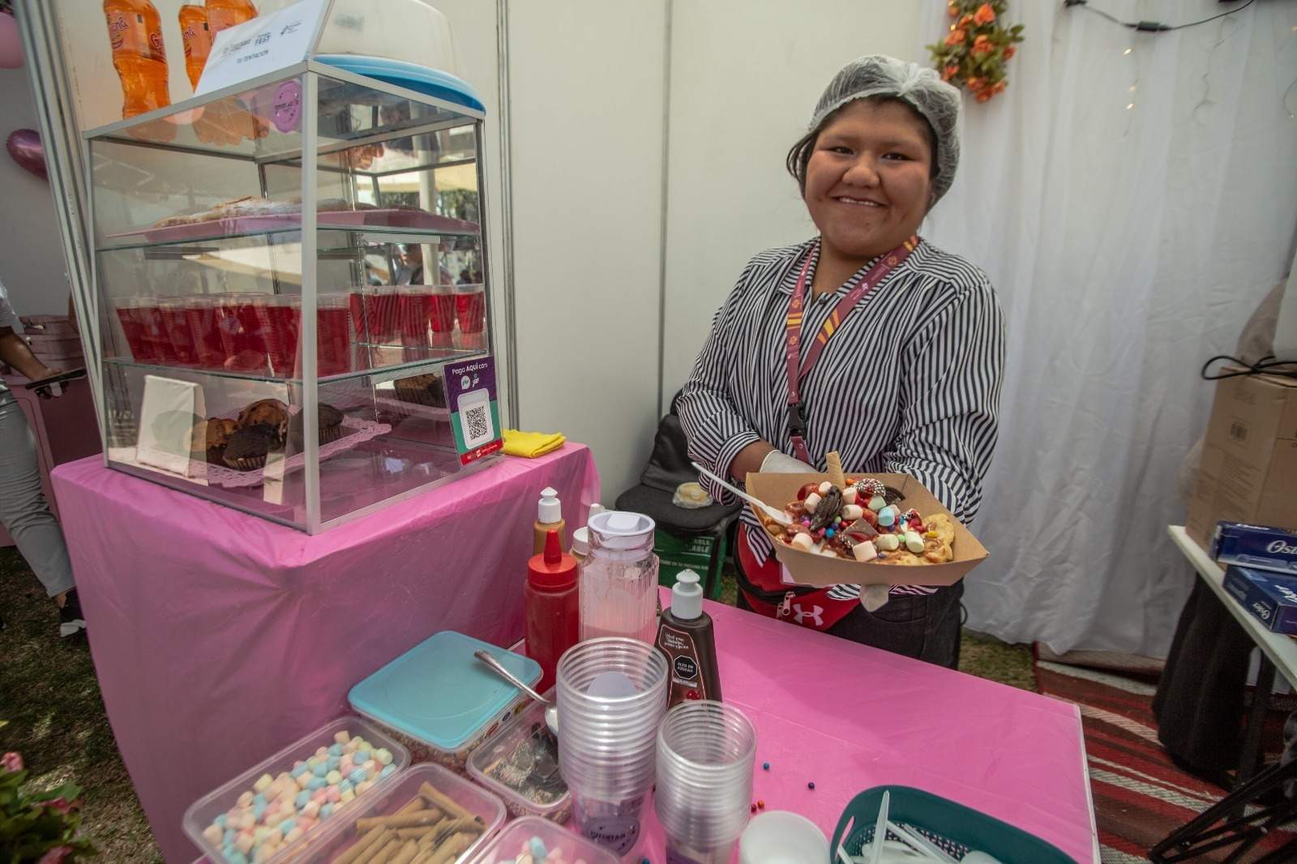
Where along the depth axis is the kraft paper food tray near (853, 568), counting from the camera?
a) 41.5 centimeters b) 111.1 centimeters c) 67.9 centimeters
c
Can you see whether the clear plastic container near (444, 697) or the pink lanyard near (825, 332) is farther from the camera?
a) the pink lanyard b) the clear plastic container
a
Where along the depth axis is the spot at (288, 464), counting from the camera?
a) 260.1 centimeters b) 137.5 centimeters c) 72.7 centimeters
c
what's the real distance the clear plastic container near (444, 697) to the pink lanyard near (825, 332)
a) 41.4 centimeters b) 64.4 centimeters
b
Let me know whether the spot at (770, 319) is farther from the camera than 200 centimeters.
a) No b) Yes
a
